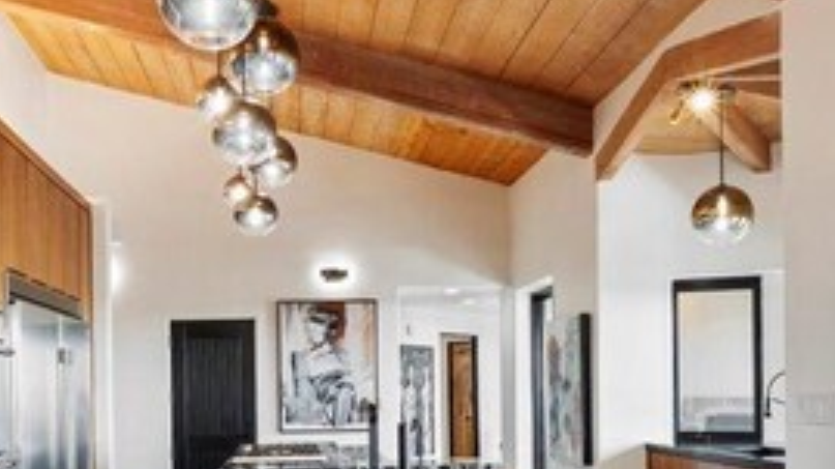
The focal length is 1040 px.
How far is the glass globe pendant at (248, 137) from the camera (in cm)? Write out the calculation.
Edge pixels: (223, 156), (270, 111)
Actual size ~ 24.7 cm
Size in the image = sqrt((270 - 223)**2 + (156 - 111)**2) = 65 px
Distance = focal length * actual size / size in the image = 1040 * 24.7 / 65 = 395.2 cm
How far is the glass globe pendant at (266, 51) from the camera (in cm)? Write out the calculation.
Edge pixels: (288, 27), (240, 95)
Actual size ~ 26.5 cm
Size in the image = sqrt((288 - 240)**2 + (95 - 27)**2) = 83 px
Distance = focal length * actual size / size in the image = 1040 * 26.5 / 83 = 332.0 cm
